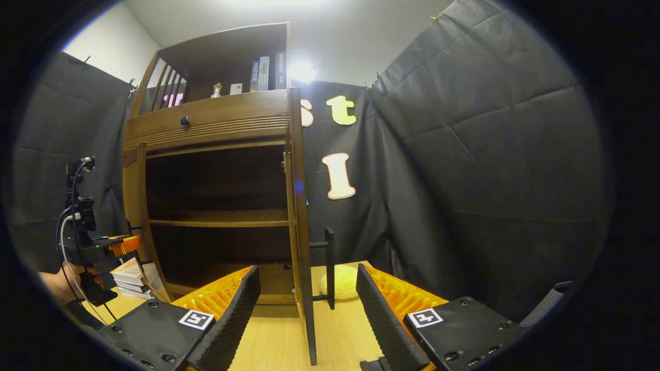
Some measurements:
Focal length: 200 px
How far back from the lens is the surface at (255, 243)?
Answer: Maybe 82.5 centimeters.
How far does the camera sit from the surface at (212, 199)?
Answer: Around 76.6 centimeters.
How distant is the surface at (405, 153) from the surface at (235, 263)?
Answer: I get 107.4 centimeters.
